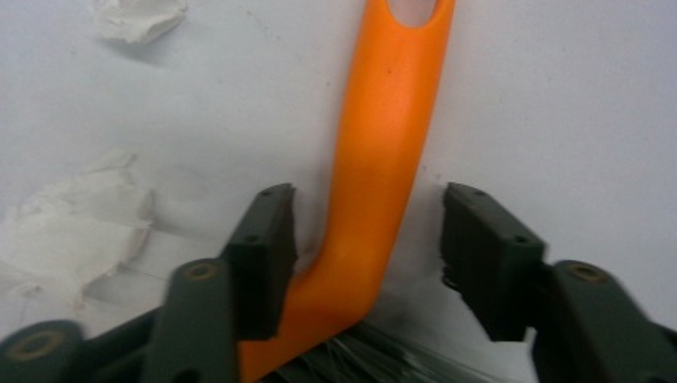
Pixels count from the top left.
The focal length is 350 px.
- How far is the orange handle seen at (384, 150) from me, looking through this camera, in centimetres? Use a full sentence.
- The orange handle seen at (384, 150) sits 9.0 cm from the camera.
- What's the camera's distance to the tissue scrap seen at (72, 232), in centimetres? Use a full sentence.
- The tissue scrap seen at (72, 232) appears at a camera distance of 9.9 cm.
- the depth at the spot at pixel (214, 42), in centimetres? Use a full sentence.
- The spot at pixel (214, 42) has a depth from the camera of 10.2 cm.
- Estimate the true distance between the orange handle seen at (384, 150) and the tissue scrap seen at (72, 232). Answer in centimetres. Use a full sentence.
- Going straight from the orange handle seen at (384, 150) to the tissue scrap seen at (72, 232) covers 9.1 cm.
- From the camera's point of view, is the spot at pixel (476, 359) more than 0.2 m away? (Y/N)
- N.
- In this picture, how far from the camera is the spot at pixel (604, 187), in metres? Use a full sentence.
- The spot at pixel (604, 187) has a depth from the camera of 0.106 m.
